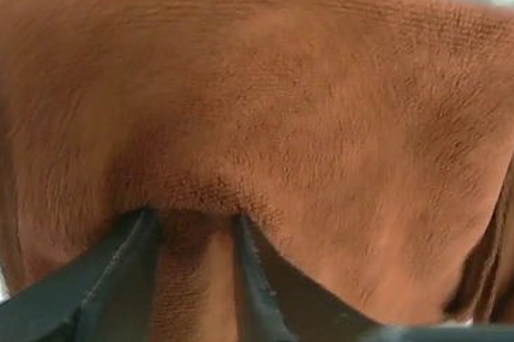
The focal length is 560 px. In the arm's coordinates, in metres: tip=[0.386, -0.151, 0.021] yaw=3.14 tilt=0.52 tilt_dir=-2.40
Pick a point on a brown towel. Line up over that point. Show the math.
Brown towel: pixel (413, 139)
Where the gripper would land: (190, 222)
Gap right in the image ≈ 0.072 m
Gap up in the image ≈ 0.010 m
Image right, in the arm's axes = (cos(yaw), sin(yaw)) = (cos(3.14), sin(3.14)) = (-1.000, 0.002)
Image up, in the arm's axes = (-sin(yaw), cos(yaw)) = (-0.002, -1.000)
Move = gap right · image right + gap up · image up = 0.072 · (-1.000, 0.002) + 0.010 · (-0.002, -1.000) = (-0.072, -0.010) m
New position = tip + move = (0.386, -0.151) + (-0.072, -0.010) = (0.314, -0.161) m
Length of the move = √((-0.072)² + (-0.010)²) = 0.073 m
Lined up already (within 0.02 m)? 0.073 ≥ 0.02, so no
